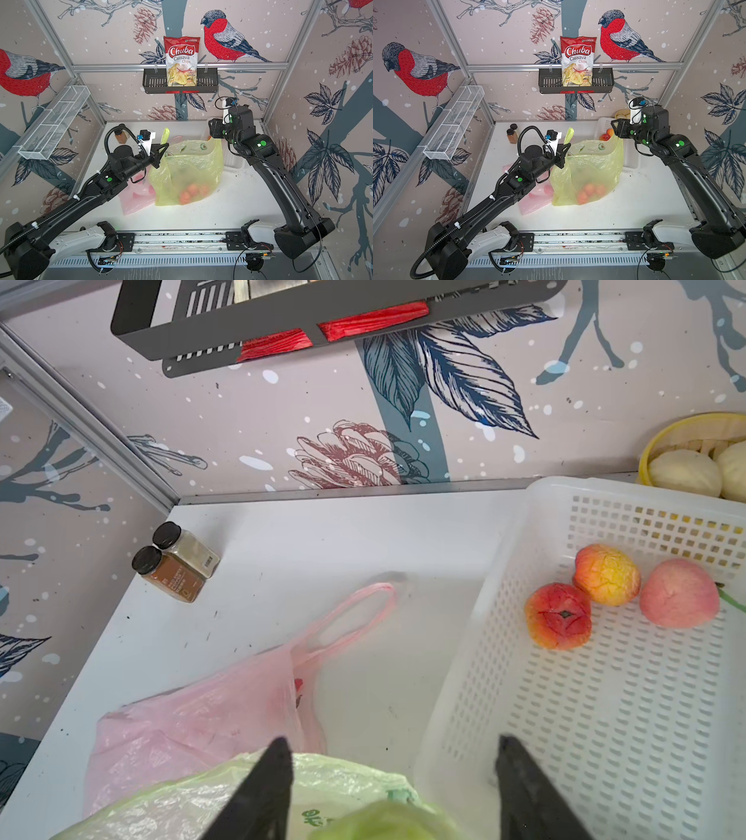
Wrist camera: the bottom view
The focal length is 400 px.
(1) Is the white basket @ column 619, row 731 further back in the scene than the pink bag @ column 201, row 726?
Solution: no
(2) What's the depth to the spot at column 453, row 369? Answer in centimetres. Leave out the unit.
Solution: 51.7
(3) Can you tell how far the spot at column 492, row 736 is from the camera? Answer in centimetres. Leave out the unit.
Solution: 43.3
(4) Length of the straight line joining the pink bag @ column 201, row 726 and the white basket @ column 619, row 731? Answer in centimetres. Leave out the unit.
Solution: 49.2
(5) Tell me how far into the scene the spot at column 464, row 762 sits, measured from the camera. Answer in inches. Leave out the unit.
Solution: 15.8
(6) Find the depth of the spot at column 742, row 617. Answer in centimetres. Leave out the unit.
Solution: 38.9
